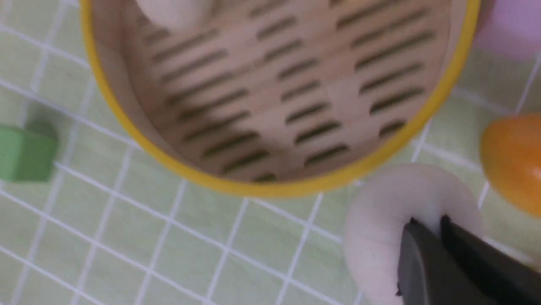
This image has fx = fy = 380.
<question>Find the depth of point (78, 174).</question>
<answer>roughly 0.316 m</answer>
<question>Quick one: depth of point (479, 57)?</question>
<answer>roughly 0.261 m</answer>
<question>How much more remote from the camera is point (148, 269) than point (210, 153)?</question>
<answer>roughly 0.040 m</answer>
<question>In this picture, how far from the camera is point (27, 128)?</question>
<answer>roughly 0.326 m</answer>
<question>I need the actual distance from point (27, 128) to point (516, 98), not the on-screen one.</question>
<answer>roughly 0.378 m</answer>
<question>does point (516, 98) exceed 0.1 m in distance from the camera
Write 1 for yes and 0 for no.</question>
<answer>1</answer>
